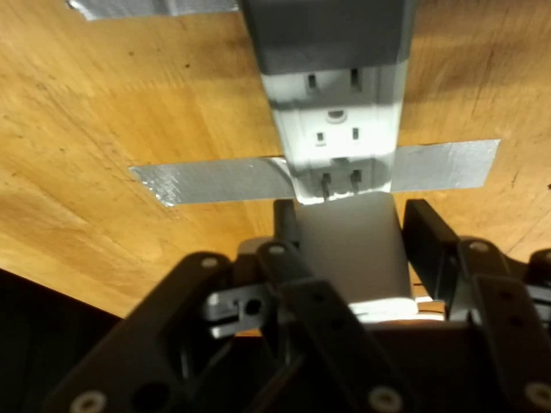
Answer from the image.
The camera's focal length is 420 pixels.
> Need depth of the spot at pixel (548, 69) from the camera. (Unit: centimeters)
Its depth is about 15.6 centimeters.
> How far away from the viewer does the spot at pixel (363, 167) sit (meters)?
Looks like 0.170 meters.
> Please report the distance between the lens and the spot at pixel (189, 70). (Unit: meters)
0.163 meters or so.
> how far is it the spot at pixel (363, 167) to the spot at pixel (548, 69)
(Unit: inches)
About 3.0 inches apart.
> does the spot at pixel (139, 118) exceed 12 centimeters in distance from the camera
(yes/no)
yes
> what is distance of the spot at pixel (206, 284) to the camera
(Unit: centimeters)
Close to 10.6 centimeters.
